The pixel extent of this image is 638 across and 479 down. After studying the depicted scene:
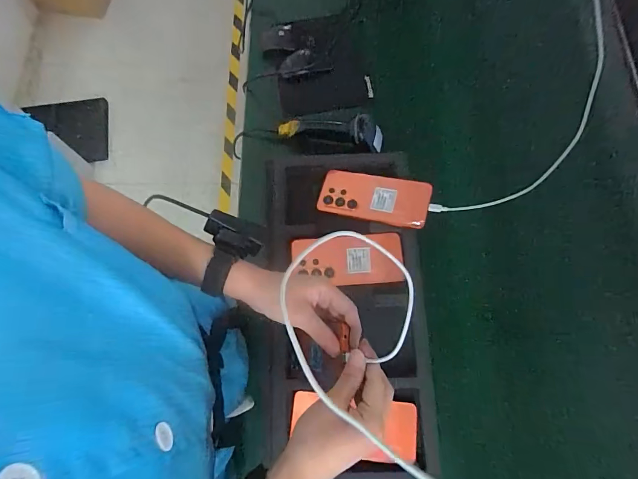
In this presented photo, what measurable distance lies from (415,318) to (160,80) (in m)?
1.631

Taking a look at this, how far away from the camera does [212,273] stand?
1.322 feet

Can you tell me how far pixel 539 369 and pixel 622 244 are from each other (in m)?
0.172

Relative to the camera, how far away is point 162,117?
5.192 ft

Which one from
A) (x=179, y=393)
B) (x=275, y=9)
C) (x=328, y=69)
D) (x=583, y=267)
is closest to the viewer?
(x=179, y=393)

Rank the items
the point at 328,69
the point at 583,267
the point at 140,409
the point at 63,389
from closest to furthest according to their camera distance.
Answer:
1. the point at 63,389
2. the point at 140,409
3. the point at 583,267
4. the point at 328,69

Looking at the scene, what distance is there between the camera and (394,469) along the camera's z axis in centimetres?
46.1

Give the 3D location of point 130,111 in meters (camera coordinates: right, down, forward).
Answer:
(-0.794, -0.536, 1.543)

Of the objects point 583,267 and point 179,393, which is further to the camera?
point 583,267

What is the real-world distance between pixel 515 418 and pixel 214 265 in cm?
38.8

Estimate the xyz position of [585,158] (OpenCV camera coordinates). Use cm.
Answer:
(31.6, -9.6, 44.3)

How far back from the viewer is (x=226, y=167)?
4.863 feet

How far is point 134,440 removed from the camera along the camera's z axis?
0.229 m

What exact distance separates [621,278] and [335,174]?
0.392m

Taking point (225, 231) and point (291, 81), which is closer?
point (225, 231)

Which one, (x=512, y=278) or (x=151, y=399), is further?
(x=512, y=278)

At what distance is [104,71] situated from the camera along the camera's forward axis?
157.5 centimetres

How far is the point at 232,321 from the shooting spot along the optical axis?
1.740 ft

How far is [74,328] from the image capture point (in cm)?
21.6

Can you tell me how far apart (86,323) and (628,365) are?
509 millimetres

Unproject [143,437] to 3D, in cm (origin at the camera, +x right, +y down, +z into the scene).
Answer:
(-11.8, 13.3, 23.8)

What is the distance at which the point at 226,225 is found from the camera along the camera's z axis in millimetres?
414

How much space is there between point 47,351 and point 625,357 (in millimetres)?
521
